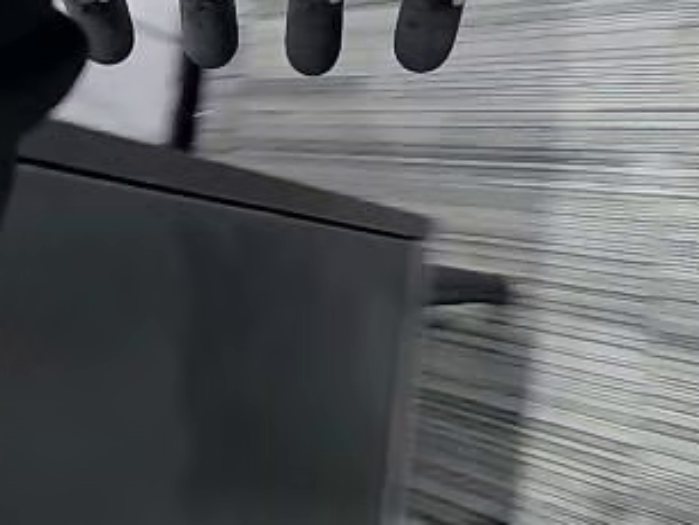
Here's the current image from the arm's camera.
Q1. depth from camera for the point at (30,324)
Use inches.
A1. The depth is 10.0 inches.

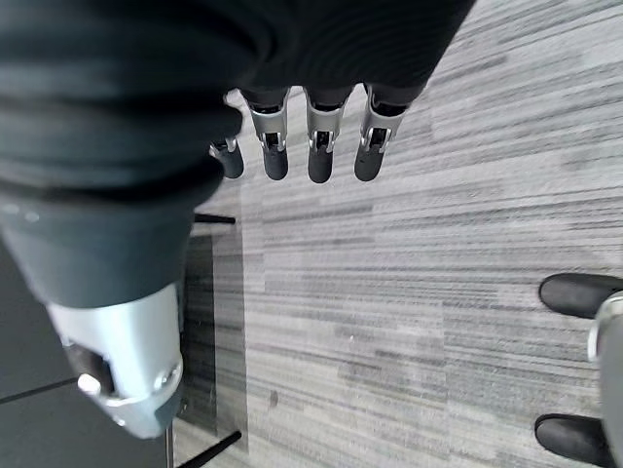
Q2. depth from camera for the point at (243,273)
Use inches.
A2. The depth is 37.7 inches.

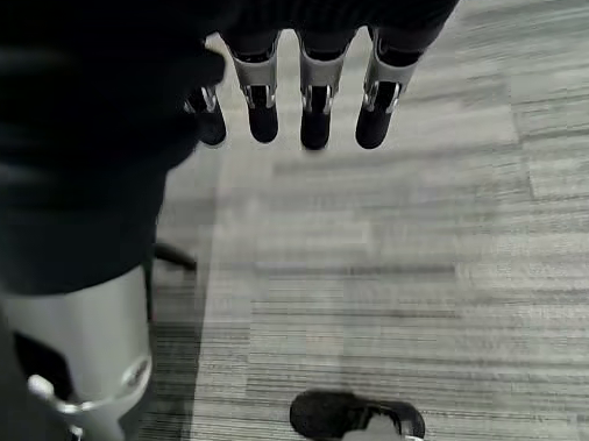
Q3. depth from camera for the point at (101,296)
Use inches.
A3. The depth is 2.8 inches.

